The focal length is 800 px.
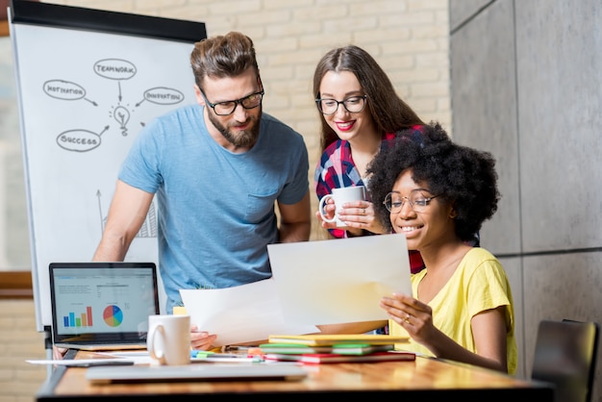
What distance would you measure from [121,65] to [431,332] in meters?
2.24

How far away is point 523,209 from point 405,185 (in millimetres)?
1770

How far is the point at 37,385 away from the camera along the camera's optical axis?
477cm

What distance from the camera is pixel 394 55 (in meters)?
4.55

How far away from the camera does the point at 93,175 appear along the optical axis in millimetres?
3311

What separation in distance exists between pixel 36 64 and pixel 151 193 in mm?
977

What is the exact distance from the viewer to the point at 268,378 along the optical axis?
1.22m

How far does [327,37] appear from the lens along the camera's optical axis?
15.1 feet

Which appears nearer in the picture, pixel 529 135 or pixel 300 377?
pixel 300 377

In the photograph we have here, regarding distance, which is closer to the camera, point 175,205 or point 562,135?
point 175,205

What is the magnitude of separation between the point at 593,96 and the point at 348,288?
1667 mm

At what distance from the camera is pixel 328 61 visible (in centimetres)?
253

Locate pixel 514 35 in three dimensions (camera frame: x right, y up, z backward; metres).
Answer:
(1.00, 0.78, -3.76)

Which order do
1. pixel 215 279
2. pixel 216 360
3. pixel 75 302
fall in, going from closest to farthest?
pixel 216 360 → pixel 75 302 → pixel 215 279

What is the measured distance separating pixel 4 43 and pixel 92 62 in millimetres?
2008

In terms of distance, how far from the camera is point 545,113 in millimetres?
3336

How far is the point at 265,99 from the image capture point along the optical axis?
465 cm

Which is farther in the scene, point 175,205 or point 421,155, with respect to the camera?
point 175,205

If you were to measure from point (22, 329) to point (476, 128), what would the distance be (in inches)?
115

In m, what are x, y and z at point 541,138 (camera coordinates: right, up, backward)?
(1.02, 0.26, -3.38)

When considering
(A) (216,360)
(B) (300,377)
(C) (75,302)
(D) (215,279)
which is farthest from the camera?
(D) (215,279)

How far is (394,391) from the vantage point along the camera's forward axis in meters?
1.12

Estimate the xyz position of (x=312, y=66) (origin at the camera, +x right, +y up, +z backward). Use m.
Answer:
(0.06, 0.77, -4.62)
